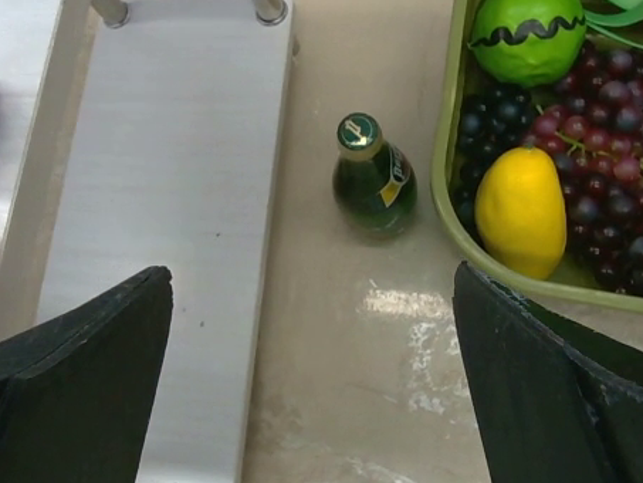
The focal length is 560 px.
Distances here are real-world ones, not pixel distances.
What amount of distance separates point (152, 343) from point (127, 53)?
0.465 m

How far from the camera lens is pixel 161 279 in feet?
0.459

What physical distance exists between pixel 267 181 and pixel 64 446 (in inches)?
15.51

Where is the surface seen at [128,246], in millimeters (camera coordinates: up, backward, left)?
(-4, -484, 168)

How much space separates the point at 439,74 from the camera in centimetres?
53.3

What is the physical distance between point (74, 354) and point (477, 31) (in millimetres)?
406

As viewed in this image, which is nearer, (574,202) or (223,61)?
(574,202)

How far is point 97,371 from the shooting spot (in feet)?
0.326

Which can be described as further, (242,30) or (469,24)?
(242,30)

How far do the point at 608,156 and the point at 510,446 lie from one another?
385mm

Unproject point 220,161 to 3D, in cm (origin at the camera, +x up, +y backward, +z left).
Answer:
(7.0, -48.3, 8.8)

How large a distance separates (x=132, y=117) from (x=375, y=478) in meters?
0.382

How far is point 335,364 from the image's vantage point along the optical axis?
0.498 metres

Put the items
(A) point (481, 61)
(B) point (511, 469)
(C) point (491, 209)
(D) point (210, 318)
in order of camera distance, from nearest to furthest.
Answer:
(B) point (511, 469), (C) point (491, 209), (A) point (481, 61), (D) point (210, 318)

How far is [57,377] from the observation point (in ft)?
0.277

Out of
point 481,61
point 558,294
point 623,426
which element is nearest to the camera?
point 623,426

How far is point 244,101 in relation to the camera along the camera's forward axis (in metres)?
0.490

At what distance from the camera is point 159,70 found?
0.512 m

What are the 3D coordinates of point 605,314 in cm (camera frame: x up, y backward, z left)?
(-6.0, -46.6, -23.5)

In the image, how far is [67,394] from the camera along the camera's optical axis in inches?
3.46

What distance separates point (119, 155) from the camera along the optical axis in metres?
0.503

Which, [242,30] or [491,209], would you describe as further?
[242,30]

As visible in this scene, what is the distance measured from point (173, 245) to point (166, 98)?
0.138m
